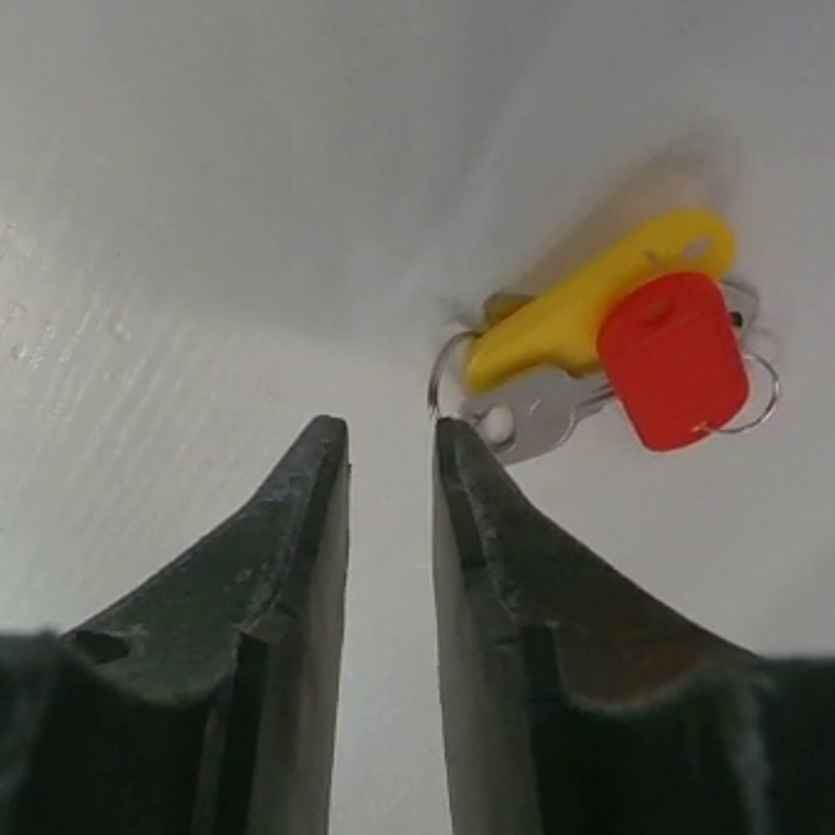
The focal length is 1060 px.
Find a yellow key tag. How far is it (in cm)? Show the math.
Pixel: (683, 239)
Opposite edges: (477, 392), (725, 223)
Size in pixels = √((725 − 477)² + (392 − 223)²) = 300 px
Actual size ≈ 4.9 cm
Distance from the camera = focal length × actual size / size in pixels = 1060 × 4.9 / 300 = 17.3 cm
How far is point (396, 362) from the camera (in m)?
0.171
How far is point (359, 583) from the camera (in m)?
0.198
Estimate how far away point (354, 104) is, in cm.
14.4
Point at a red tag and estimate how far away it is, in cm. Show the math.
Pixel: (669, 337)
Opposite edges: (611, 386), (734, 337)
Size in pixels = √((734 − 611)² + (386 − 337)²) = 132 px
Actual size ≈ 2.2 cm
Distance from the camera = focal length × actual size / size in pixels = 1060 × 2.2 / 132 = 17.7 cm
